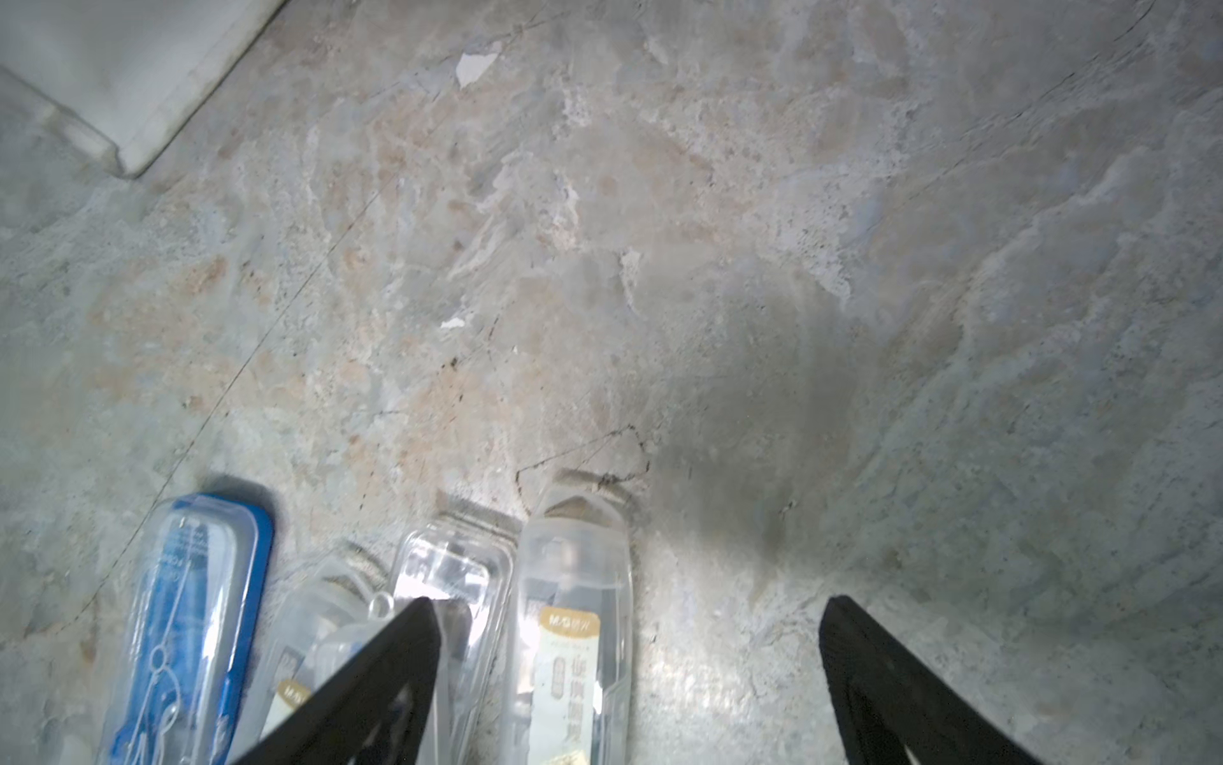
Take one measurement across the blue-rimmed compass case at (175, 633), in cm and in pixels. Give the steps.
Physical size ≈ 4.9 cm
Edge pixels: (129, 624), (249, 649)
Size in the image = √((249 - 129)² + (649 - 624)²) = 123 px
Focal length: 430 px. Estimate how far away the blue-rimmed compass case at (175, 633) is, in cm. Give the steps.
Distance from the camera = focal length × physical size / size in the image = 430 × 4.9 / 123 = 17.1 cm
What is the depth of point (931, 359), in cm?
15.7
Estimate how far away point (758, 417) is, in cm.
16.6
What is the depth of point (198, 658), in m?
0.178
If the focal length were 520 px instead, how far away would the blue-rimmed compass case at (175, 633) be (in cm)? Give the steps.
Distance from the camera = focal length × physical size / size in the image = 520 × 4.9 / 123 = 20.7 cm
